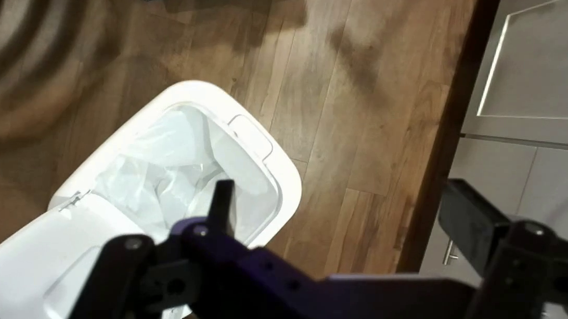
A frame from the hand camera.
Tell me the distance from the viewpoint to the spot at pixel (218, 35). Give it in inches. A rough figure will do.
47 in
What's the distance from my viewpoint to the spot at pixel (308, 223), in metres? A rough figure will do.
1.31 m
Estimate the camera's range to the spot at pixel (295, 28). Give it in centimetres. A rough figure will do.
122 cm
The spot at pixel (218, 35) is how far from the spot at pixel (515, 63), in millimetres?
850 mm
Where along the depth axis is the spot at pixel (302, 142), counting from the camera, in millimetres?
1273 mm
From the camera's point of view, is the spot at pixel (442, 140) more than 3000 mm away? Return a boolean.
false
